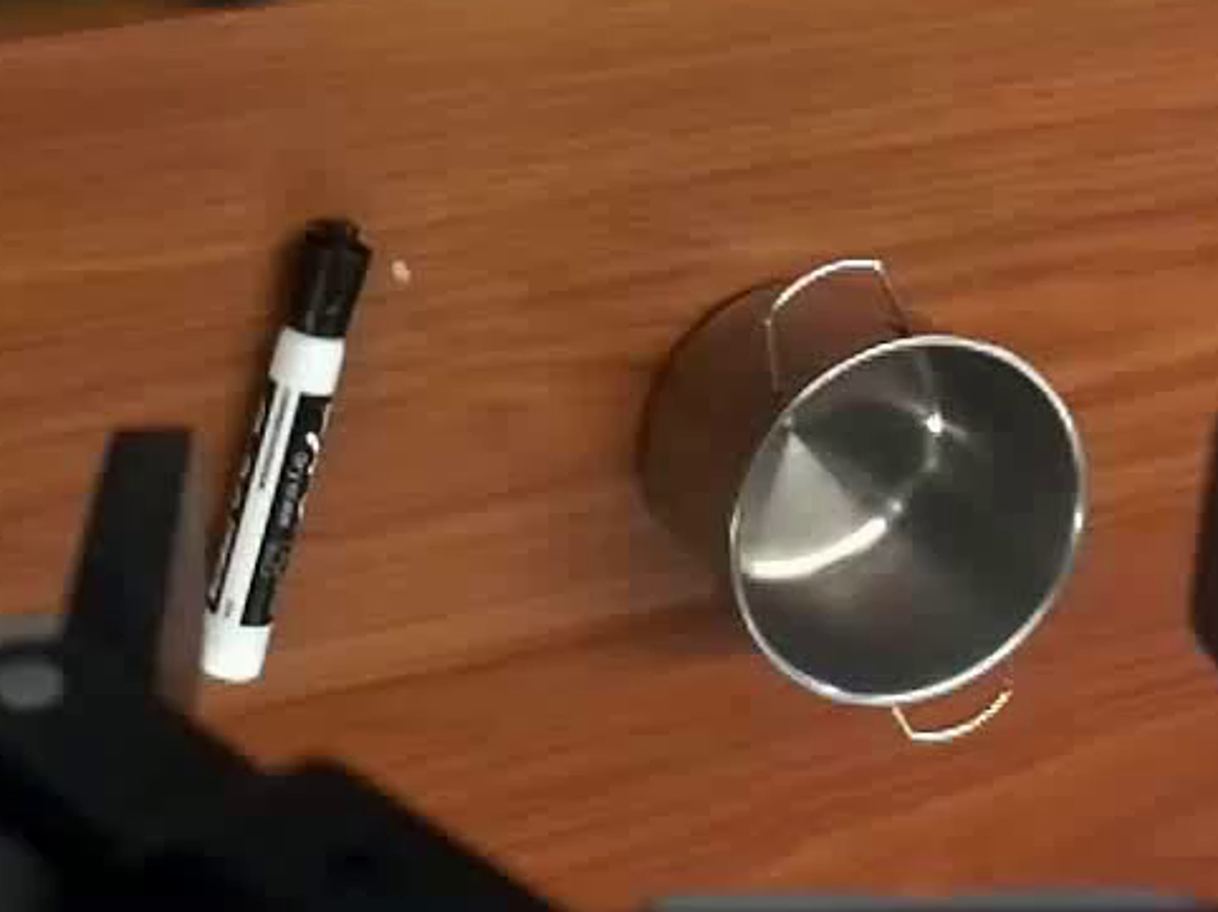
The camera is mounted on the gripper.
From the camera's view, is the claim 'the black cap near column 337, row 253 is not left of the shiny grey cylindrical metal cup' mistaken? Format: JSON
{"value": "yes"}
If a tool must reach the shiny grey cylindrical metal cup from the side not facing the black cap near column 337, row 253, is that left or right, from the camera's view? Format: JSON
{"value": "right"}
